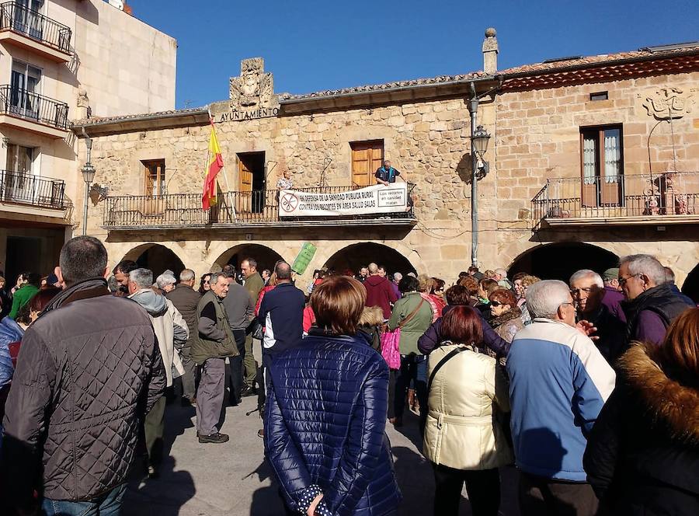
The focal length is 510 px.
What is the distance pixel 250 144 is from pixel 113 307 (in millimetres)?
12843

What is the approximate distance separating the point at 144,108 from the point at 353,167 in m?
12.4

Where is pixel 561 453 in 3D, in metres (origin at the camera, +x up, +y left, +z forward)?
(-0.93, -1.01, 2.45)

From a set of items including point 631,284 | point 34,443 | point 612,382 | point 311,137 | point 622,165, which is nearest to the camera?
point 34,443

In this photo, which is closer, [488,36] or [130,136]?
[488,36]

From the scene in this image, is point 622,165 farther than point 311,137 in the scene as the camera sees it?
No

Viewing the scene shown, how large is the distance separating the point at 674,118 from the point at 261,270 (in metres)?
11.1

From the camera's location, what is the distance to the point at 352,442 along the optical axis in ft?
6.82

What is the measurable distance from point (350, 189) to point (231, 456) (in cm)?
934

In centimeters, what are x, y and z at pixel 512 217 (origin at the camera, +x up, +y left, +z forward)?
(92, -374, 1182)

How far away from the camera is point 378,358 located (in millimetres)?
2215

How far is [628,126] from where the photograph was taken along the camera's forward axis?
11.1m

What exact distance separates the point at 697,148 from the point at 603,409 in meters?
11.2

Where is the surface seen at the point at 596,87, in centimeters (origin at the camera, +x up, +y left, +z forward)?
(374, -541, 1127)

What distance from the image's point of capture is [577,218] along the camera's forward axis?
10.9 m

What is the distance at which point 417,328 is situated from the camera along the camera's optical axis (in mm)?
5957

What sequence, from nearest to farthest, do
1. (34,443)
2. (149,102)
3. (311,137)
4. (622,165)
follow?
(34,443)
(622,165)
(311,137)
(149,102)

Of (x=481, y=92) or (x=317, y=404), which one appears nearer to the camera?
(x=317, y=404)

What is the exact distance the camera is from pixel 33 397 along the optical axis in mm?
2006

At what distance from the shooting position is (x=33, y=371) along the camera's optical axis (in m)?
2.01

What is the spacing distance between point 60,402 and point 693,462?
2261mm

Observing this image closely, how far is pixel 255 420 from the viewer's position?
5.98 metres

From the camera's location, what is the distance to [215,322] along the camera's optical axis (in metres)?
5.35
